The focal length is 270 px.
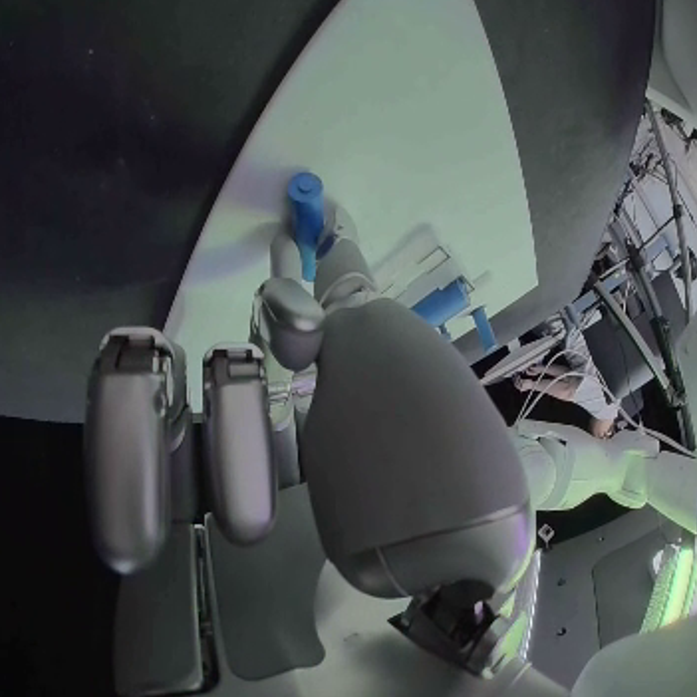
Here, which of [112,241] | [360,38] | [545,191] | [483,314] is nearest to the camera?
[360,38]

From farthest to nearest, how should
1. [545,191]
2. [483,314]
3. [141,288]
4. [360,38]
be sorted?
[483,314]
[545,191]
[141,288]
[360,38]

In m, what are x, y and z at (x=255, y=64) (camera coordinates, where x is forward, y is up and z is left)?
(0.062, 0.071, 0.029)

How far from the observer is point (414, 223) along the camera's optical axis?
0.479ft

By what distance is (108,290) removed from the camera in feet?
0.356

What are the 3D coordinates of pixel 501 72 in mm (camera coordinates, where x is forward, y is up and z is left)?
(80, 94, -68)

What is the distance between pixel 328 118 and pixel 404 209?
0.064 metres

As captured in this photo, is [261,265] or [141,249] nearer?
[141,249]

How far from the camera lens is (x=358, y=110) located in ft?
0.273

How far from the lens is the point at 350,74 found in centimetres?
7.2

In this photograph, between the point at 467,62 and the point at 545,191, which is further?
the point at 545,191

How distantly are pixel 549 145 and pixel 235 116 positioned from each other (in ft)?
0.582

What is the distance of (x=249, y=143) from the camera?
0.081m

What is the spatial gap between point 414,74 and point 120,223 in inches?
5.11

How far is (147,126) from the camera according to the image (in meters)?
0.062

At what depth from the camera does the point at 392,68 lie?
73mm

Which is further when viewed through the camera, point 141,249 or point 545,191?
point 545,191

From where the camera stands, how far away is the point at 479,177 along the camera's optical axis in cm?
12.9

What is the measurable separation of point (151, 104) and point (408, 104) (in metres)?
0.093

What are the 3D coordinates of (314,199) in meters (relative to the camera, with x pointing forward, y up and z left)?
(0.098, 0.047, 0.013)

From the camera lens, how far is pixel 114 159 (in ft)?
0.212

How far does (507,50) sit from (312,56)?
0.272 ft
